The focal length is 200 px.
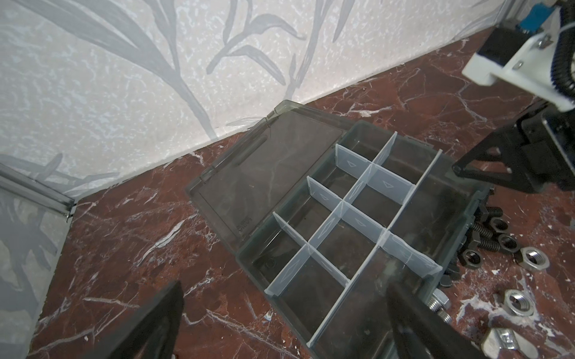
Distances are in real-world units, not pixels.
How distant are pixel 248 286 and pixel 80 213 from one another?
0.434 meters

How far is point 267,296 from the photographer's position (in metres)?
0.264

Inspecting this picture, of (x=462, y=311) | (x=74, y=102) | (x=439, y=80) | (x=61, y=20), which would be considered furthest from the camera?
(x=439, y=80)

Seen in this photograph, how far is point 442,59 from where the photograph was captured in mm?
476

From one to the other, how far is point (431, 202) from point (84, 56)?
59.6 centimetres

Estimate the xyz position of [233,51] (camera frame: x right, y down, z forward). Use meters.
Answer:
(-0.104, -0.235, 0.398)

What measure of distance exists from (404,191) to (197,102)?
1.415 feet

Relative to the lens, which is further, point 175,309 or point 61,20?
point 61,20

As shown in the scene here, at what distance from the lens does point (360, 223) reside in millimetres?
285

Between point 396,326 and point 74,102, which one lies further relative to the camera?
point 74,102

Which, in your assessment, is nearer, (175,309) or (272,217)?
(175,309)

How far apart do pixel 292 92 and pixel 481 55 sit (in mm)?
358

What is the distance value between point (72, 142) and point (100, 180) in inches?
4.14

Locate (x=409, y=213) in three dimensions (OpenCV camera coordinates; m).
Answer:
(0.182, 0.049, 0.300)

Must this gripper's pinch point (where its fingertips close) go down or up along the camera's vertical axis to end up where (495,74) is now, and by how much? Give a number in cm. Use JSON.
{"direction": "up", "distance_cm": 14.5}

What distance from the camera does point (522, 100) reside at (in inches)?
14.59

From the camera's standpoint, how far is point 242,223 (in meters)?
0.347

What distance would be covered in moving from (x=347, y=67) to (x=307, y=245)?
0.425 meters

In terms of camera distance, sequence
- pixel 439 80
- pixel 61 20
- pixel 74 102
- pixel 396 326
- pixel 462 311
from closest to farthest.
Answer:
pixel 396 326 < pixel 462 311 < pixel 61 20 < pixel 74 102 < pixel 439 80

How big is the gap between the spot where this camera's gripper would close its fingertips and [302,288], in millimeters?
202

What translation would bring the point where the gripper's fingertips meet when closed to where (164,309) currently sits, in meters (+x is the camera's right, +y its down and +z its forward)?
(-0.048, -0.002, -0.013)

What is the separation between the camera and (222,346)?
0.261m

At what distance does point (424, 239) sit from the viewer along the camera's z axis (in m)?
0.279

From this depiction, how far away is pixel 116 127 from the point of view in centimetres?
42.4

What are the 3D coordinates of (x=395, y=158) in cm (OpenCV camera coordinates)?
(18.6, -3.3, 34.5)

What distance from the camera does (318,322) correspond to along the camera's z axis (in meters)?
0.252

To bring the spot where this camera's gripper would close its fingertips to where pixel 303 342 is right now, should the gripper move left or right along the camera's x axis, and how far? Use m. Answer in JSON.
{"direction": "right", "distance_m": 0.021}
